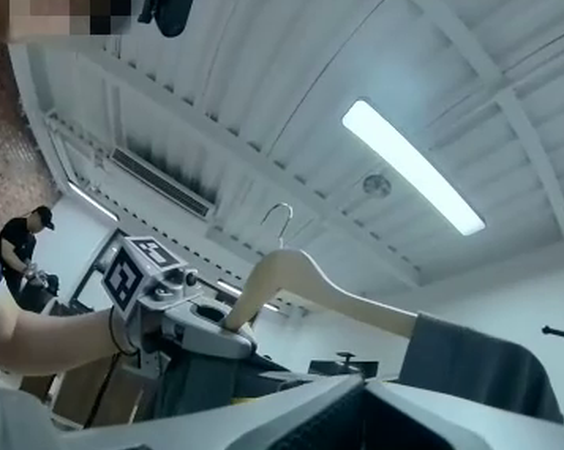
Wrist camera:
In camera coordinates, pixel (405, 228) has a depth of 6.7 ft.
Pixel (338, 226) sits 7.2 ft from the camera.
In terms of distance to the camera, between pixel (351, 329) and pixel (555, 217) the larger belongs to pixel (351, 329).
